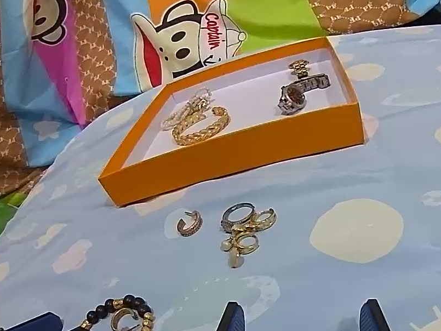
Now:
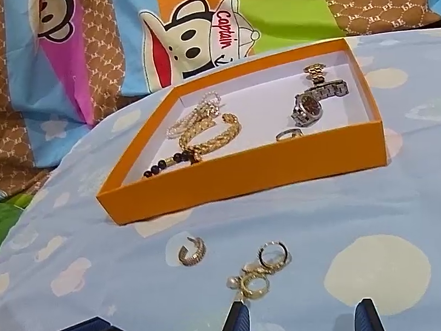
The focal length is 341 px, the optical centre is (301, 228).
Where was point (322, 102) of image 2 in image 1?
[306, 94]
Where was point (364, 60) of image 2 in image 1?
[344, 56]
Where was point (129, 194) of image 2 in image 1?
[128, 176]
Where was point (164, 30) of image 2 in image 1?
[155, 32]
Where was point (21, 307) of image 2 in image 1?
[22, 289]
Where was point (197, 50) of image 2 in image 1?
[187, 51]
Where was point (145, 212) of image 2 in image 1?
[144, 193]
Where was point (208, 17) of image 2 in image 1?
[197, 19]
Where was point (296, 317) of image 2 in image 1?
[284, 269]
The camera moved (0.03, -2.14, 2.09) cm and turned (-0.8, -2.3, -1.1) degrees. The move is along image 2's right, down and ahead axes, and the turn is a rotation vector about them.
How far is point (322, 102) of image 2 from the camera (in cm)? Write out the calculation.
In image 1: (306, 94)
Lens distortion: too large to triangulate
Depth by eye ≈ 28.6 cm
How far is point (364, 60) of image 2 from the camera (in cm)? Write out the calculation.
In image 1: (344, 56)
Lens distortion: too large to triangulate
Depth by eye ≈ 33.9 cm
